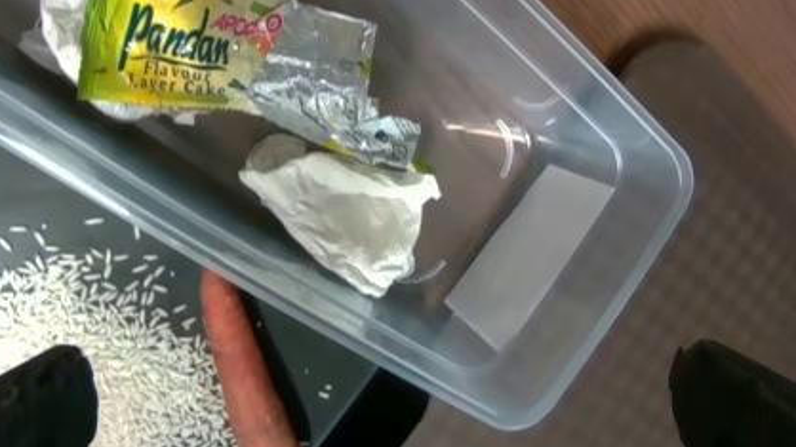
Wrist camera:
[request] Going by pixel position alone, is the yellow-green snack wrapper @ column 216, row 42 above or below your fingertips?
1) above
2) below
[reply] 1
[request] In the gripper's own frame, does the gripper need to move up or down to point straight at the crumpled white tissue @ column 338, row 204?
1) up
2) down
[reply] 2
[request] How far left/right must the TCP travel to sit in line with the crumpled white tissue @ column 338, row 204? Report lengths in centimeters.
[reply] 1.7 cm to the left
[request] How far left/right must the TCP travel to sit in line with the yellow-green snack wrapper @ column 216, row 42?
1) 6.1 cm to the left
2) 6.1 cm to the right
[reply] 1
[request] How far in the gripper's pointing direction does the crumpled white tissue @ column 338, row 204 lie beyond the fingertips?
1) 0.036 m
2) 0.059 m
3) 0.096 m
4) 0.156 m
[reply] 4
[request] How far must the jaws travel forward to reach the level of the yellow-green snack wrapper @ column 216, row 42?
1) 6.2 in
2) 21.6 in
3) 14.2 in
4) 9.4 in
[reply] 1
